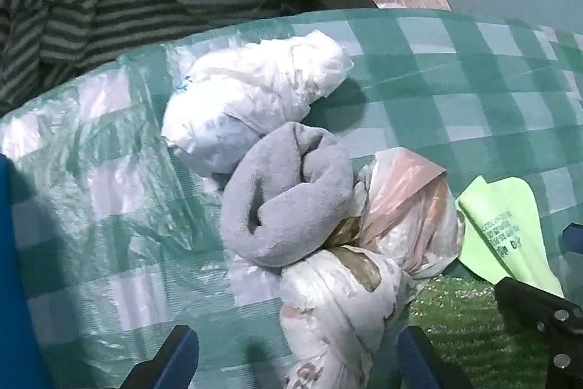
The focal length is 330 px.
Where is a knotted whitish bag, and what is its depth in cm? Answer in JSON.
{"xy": [341, 326], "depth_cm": 12.3}
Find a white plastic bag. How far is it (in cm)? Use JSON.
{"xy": [255, 104], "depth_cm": 12.6}
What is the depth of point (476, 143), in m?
0.174
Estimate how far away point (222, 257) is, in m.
0.160
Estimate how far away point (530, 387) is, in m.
0.147
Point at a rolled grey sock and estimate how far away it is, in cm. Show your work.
Pixel: (293, 207)
Opposite edges: (242, 159), (329, 235)
Apparent size = sqrt((329 - 242)**2 + (235 - 159)**2) = 116 px
Actual size ~ 4.6 cm
Distance from the camera = focal length * actual size / apparent size = 330 * 4.6 / 116 = 13.1 cm
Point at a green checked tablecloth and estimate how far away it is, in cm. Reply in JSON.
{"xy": [93, 255], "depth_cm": 15.5}
